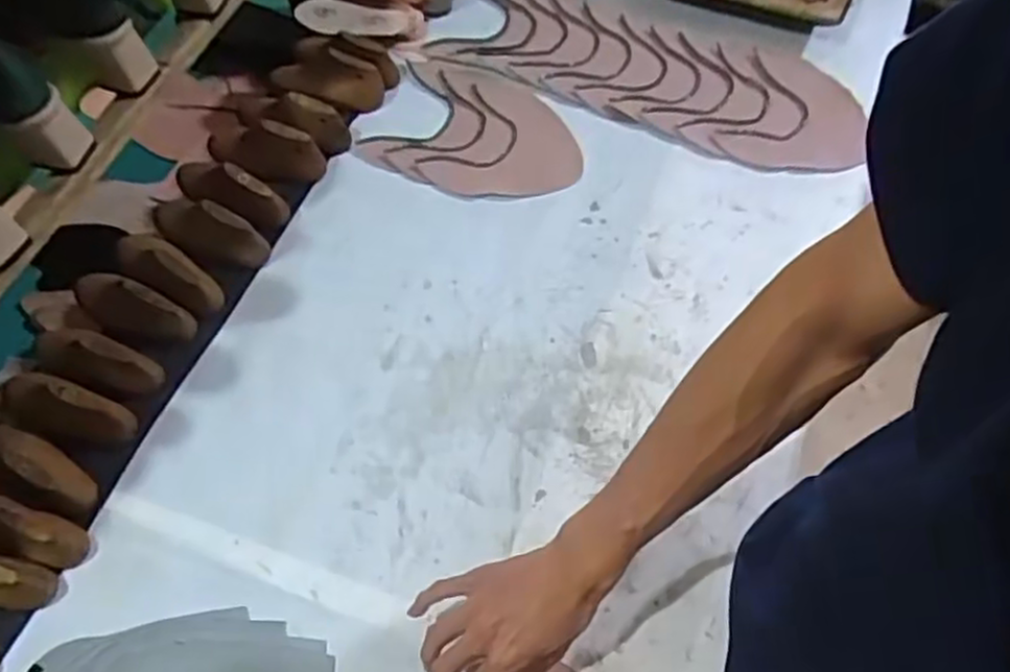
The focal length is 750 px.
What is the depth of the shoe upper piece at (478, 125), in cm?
86.0
